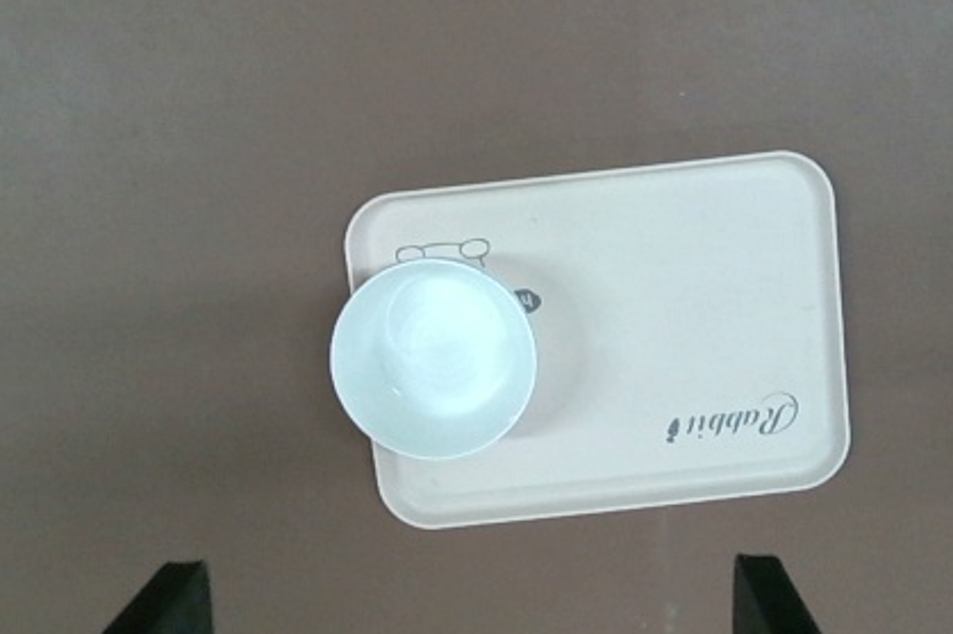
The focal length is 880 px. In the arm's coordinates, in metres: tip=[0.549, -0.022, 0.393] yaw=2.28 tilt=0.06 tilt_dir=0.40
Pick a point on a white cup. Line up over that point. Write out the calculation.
White cup: at (431, 357)
Where the gripper would land: (527, 251)
Offset right in the image ≈ -0.062 m
Offset up in the image ≈ -0.064 m
Image right, in the arm's axes = (cos(yaw), sin(yaw)) = (cos(2.28), sin(2.28)) = (-0.651, 0.759)
Image up, in the arm's axes = (-sin(yaw), cos(yaw)) = (-0.759, -0.651)
Move = offset right × image right + offset up × image up = -0.062 × (-0.651, 0.759) + (-0.064) × (-0.759, -0.651) = (0.089, -0.005) m
Target = tip + move = (0.549, -0.022) + (0.089, -0.005) = (0.638, -0.027) m
Distance to move = √(0.089² + (-0.005)²) = 0.089 m
Lined up before moving (within 0.02 m)? 0.089 ≥ 0.02, so no
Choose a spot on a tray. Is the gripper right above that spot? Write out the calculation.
Tray: at (674, 287)
Where the gripper would land: (527, 251)
Offset right in the image ≈ 0.093 m
Offset up in the image ≈ -0.026 m
Image right, in the arm's axes = (cos(yaw), sin(yaw)) = (cos(2.28), sin(2.28)) = (-0.651, 0.759)
Image up, in the arm's axes = (-sin(yaw), cos(yaw)) = (-0.759, -0.651)
Move = offset right × image right + offset up × image up = 0.093 × (-0.651, 0.759) + (-0.026) × (-0.759, -0.651) = (-0.041, 0.088) m
Target = tip + move = (0.549, -0.022) + (-0.041, 0.088) = (0.508, 0.066) m
Distance to move = √((-0.041)² + 0.088²) = 0.097 m
Lined up (within 0.02 m)? 0.097 ≥ 0.02, so no
